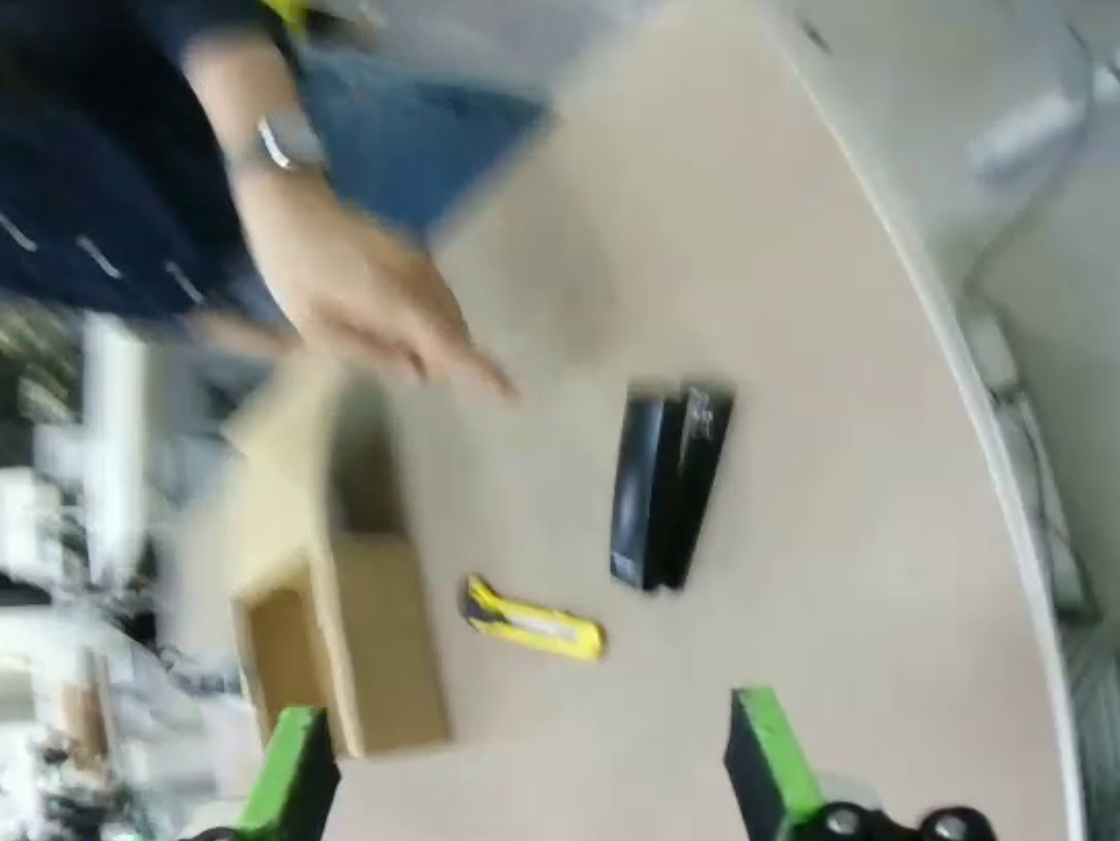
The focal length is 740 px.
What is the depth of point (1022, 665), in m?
0.260
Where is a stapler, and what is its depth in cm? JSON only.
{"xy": [670, 488], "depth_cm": 37.6}
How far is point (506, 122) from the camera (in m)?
0.721
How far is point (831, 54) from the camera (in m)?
1.096
